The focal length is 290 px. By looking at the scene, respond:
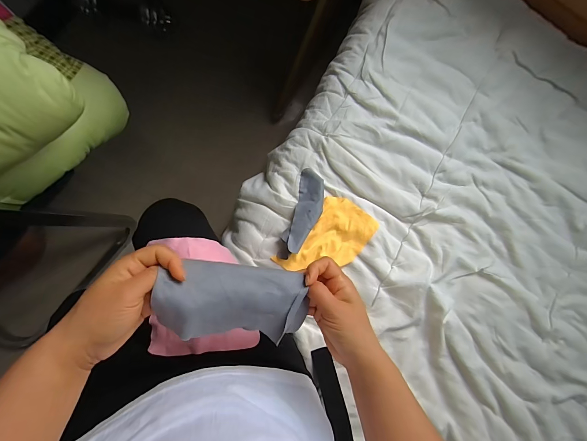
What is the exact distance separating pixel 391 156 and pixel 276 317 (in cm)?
37.1

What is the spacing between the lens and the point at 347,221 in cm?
50.9

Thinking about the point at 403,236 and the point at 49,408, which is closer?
the point at 49,408

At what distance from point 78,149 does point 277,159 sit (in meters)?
0.335

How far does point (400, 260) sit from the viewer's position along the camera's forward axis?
1.688ft

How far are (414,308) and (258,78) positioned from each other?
0.848 meters

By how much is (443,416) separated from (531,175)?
0.482 metres

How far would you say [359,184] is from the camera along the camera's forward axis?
1.716 feet

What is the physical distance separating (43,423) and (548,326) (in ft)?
2.443

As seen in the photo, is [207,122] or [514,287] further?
[207,122]

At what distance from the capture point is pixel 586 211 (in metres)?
0.567

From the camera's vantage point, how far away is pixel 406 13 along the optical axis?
21.64 inches

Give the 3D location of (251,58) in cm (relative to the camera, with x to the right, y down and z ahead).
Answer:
(-13.8, -53.8, 95.3)

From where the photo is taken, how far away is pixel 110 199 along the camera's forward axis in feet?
3.307

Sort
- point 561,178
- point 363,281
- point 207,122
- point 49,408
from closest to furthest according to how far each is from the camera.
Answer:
point 49,408, point 363,281, point 561,178, point 207,122

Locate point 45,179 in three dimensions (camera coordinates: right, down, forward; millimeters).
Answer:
(-388, -64, 448)

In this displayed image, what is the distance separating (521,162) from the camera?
55.7 centimetres

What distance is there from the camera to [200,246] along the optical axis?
1.377 feet

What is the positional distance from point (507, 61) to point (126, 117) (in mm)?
774

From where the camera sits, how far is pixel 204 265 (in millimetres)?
287

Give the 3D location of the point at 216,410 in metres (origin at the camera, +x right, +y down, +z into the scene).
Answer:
(-0.080, 0.196, 0.296)

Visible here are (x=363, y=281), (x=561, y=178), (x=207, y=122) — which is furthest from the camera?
(x=207, y=122)

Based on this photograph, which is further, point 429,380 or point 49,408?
point 429,380
